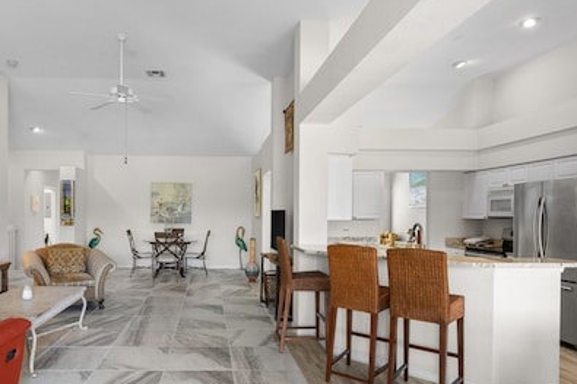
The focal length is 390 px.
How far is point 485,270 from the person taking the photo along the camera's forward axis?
3117 mm

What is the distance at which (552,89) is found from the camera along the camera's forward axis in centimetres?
543

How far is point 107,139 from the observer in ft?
26.7

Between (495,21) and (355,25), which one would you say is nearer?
(355,25)

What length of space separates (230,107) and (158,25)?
310 cm

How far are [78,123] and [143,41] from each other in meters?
3.81

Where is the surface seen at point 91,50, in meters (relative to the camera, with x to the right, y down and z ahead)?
(-2.50, -1.77, 4.69)

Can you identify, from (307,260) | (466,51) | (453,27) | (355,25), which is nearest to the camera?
(453,27)

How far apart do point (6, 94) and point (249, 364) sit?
17.7 ft

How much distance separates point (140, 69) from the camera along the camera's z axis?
5350 mm

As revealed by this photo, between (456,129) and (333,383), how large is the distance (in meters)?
4.80

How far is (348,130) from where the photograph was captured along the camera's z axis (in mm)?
4549

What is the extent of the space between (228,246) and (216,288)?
2.58m

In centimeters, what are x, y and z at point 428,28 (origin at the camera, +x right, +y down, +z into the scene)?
(76, -92, 249)

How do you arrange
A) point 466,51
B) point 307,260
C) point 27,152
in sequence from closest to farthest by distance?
point 307,260
point 466,51
point 27,152

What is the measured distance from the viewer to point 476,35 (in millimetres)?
4962

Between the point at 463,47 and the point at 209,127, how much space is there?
4628 millimetres

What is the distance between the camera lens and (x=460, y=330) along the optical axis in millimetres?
2949

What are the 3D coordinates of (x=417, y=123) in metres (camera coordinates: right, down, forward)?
(2.09, -1.13, 7.25)

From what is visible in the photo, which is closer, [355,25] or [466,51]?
[355,25]

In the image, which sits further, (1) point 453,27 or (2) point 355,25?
(2) point 355,25

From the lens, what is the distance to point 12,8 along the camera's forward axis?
3.64 meters

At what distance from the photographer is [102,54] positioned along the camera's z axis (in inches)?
191
